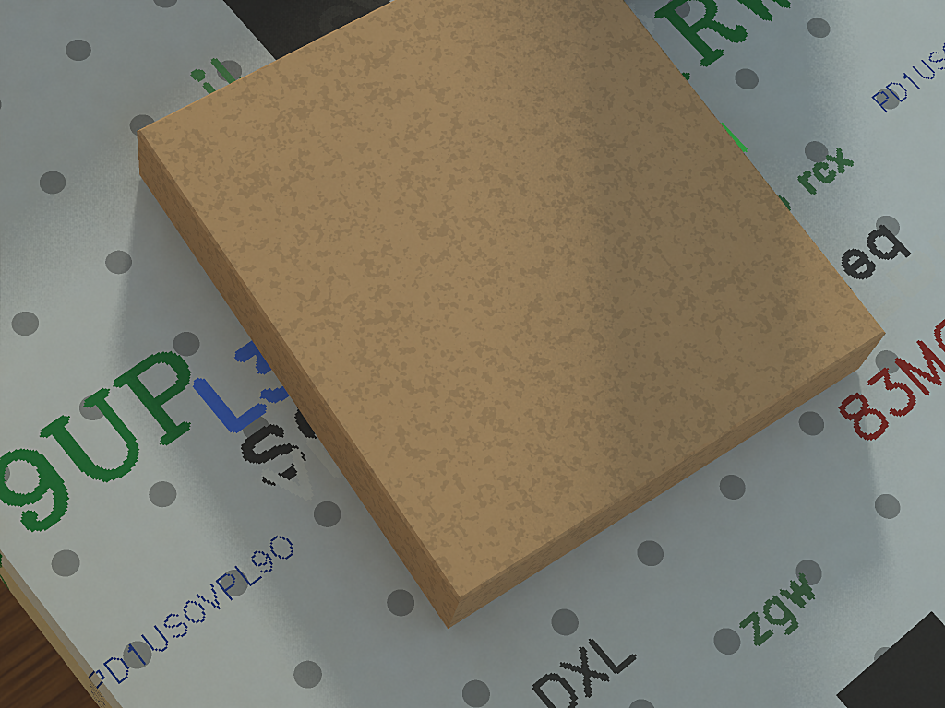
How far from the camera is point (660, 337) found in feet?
1.901

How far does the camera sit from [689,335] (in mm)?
581

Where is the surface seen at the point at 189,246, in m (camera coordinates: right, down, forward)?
(-0.085, -0.032, 0.602)

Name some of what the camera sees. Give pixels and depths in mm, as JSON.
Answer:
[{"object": "box", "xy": [503, 273], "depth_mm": 581}]

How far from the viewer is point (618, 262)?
588mm

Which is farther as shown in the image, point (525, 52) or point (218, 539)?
point (525, 52)

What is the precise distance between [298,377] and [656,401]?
102mm

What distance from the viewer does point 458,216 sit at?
58.7cm

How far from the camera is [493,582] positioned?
0.547 m

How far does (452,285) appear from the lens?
1.896ft

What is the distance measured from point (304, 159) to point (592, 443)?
120 mm

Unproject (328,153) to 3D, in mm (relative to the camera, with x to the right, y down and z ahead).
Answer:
(-42, -59, 590)

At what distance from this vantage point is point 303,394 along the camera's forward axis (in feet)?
1.881

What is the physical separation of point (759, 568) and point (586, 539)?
0.171 ft

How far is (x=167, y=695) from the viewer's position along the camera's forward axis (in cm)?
55.0

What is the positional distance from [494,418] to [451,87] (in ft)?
0.355

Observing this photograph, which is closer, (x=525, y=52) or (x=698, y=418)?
(x=698, y=418)
